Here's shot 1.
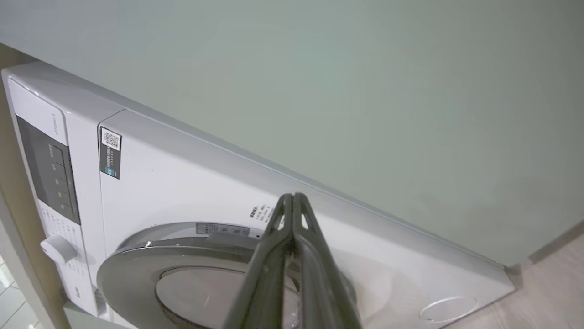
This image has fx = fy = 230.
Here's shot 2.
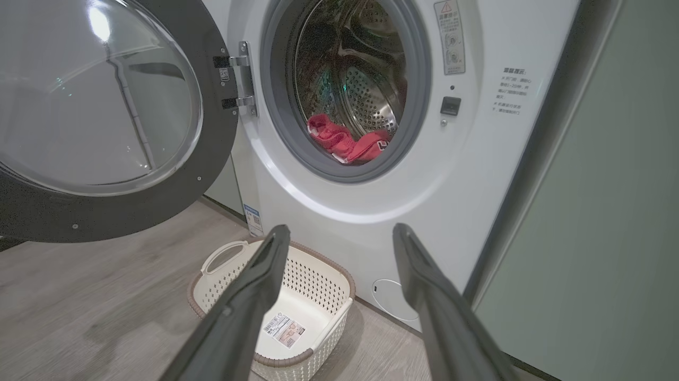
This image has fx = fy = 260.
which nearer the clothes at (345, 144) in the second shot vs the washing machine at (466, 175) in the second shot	the washing machine
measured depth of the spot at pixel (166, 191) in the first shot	0.298m
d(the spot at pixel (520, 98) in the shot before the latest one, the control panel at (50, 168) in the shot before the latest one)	0.595m
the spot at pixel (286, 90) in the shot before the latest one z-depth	0.233m
